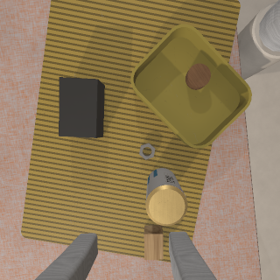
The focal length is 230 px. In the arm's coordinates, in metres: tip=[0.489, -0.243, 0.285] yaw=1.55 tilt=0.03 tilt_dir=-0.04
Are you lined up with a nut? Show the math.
Nut: at (147, 156)
Where the gripper would land: (146, 162)
Error right in the image ≈ 0.004 m
Error up in the image ≈ 0.013 m
Image right, in the arm's axes = (cos(yaw), sin(yaw)) = (cos(1.55), sin(1.55)) = (0.021, 1.000)
Image up, in the arm's axes = (-sin(yaw), cos(yaw)) = (-1.000, 0.021)
Move = error right × image right + error up × image up = 0.004 × (0.021, 1.000) + 0.013 × (-1.000, 0.021) = (-0.013, 0.004) m
Target = tip + move = (0.489, -0.243) + (-0.013, 0.004) = (0.476, -0.239) m
Length of the move = √((-0.013)² + 0.004²) = 0.014 m
Lined up (within 0.02 m)? 0.014 < 0.02, so yes
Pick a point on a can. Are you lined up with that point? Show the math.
Can: at (164, 198)
Where the gripper would land: (146, 162)
Error right in the image ≈ 0.027 m
Error up in the image ≈ -0.025 m
Image right, in the arm's axes = (cos(yaw), sin(yaw)) = (cos(1.55), sin(1.55)) = (0.021, 1.000)
Image up, in the arm's axes = (-sin(yaw), cos(yaw)) = (-1.000, 0.021)
Move = error right × image right + error up × image up = 0.027 × (0.021, 1.000) + (-0.025) × (-1.000, 0.021) = (0.026, 0.026) m
Target = tip + move = (0.489, -0.243) + (0.026, 0.026) = (0.515, -0.217) m
Length of the move = √(0.026² + 0.026²) = 0.037 m
Lined up (within 0.02 m)? 0.037 ≥ 0.02, so no
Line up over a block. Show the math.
Block: at (153, 242)
Where the gripper would land: (146, 162)
Error right in the image ≈ 0.012 m
Error up in the image ≈ -0.134 m
Image right, in the arm's axes = (cos(yaw), sin(yaw)) = (cos(1.55), sin(1.55)) = (0.021, 1.000)
Image up, in the arm's axes = (-sin(yaw), cos(yaw)) = (-1.000, 0.021)
Move = error right × image right + error up × image up = 0.012 × (0.021, 1.000) + (-0.134) × (-1.000, 0.021) = (0.134, 0.009) m
Target = tip + move = (0.489, -0.243) + (0.134, 0.009) = (0.623, -0.234) m
Length of the move = √(0.134² + 0.009²) = 0.134 m
Lined up before moving (within 0.02 m)? 0.134 ≥ 0.02, so no
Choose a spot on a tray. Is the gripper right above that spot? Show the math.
Tray: at (183, 100)
Where the gripper would land: (146, 162)
Error right in the image ≈ 0.068 m
Error up in the image ≈ 0.109 m
Image right, in the arm's axes = (cos(yaw), sin(yaw)) = (cos(1.55), sin(1.55)) = (0.021, 1.000)
Image up, in the arm's axes = (-sin(yaw), cos(yaw)) = (-1.000, 0.021)
Move = error right × image right + error up × image up = 0.068 × (0.021, 1.000) + 0.109 × (-1.000, 0.021) = (-0.108, 0.070) m
Target = tip + move = (0.489, -0.243) + (-0.108, 0.070) = (0.381, -0.173) m
Length of the move = √((-0.108)² + 0.070²) = 0.129 m
Lined up (within 0.02 m)? 0.129 ≥ 0.02, so no
